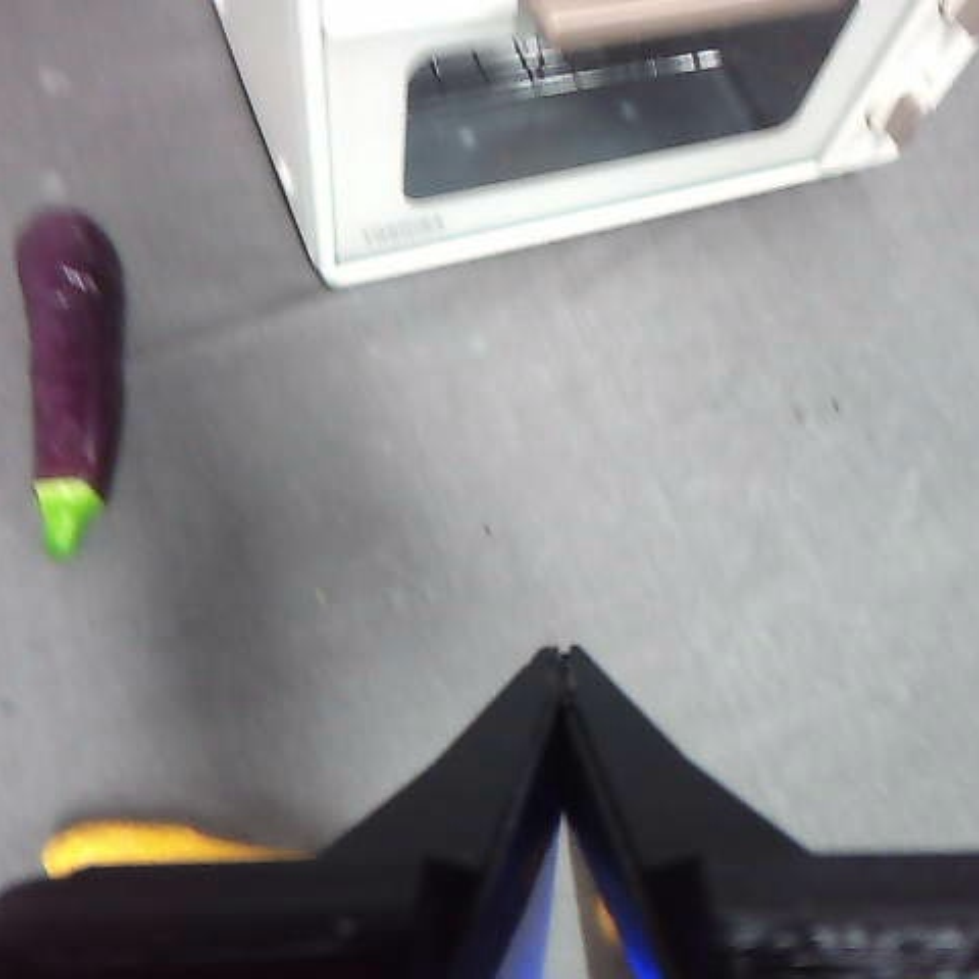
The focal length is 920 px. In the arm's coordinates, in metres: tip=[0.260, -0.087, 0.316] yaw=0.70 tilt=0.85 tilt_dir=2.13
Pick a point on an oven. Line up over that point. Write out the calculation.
Oven: pixel (588, 123)
Spot straight below the gripper: (450, 893)
Gap right in the image ≈ 0.047 m
Gap up in the image ≈ 0.355 m
Image right, in the arm's axes = (cos(yaw), sin(yaw)) = (cos(0.70), sin(0.70)) = (0.765, 0.644)
Image up, in the arm's axes = (-sin(yaw), cos(yaw)) = (-0.644, 0.765)
Move = gap right × image right + gap up × image up = 0.047 × (0.765, 0.644) + 0.355 × (-0.644, 0.765) = (-0.193, 0.302) m
Goal = tip + move = (0.260, -0.087) + (-0.193, 0.302) = (0.067, 0.215) m
Distance to move = √((-0.193)² + 0.302²) = 0.358 m
Lined up already (within 0.02 m)? 0.358 ≥ 0.02, so no
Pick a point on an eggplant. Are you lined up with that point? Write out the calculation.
Eggplant: pixel (72, 366)
Spot straight below the gripper: (450, 893)
Gap right in the image ≈ -0.185 m
Gap up in the image ≈ 0.218 m
Image right, in the arm's axes = (cos(yaw), sin(yaw)) = (cos(0.70), sin(0.70)) = (0.765, 0.644)
Image up, in the arm's axes = (-sin(yaw), cos(yaw)) = (-0.644, 0.765)
Move = gap right × image right + gap up × image up = -0.185 × (0.765, 0.644) + 0.218 × (-0.644, 0.765) = (-0.282, 0.048) m
Goal = tip + move = (0.260, -0.087) + (-0.282, 0.048) = (-0.022, -0.039) m
Distance to move = √((-0.282)² + 0.048²) = 0.286 m
Lined up (within 0.02 m)? 0.286 ≥ 0.02, so no
